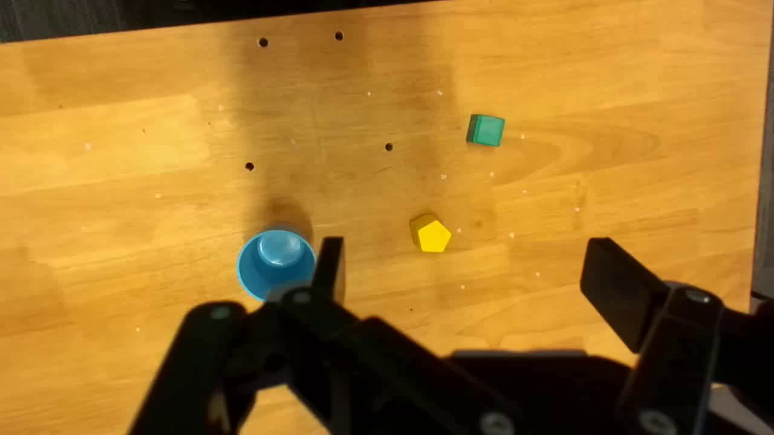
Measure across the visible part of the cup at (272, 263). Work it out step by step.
Real size ≈ 9.0 cm
Edge pixels: (238, 278), (311, 246)
Size in pixels = √((311 − 238)² + (278 − 246)²) = 80 px
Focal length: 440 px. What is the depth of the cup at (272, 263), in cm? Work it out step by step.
Depth = focal length × real size ÷ size in pixels = 440 × 9.0 ÷ 80 = 49.5 cm
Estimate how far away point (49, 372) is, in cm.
49.8
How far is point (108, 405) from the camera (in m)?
0.52
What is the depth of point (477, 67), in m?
0.52
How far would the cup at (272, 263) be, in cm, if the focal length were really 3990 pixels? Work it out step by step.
Depth = focal length × real size ÷ size in pixels = 3990 × 9.0 ÷ 80 = 448.9 cm
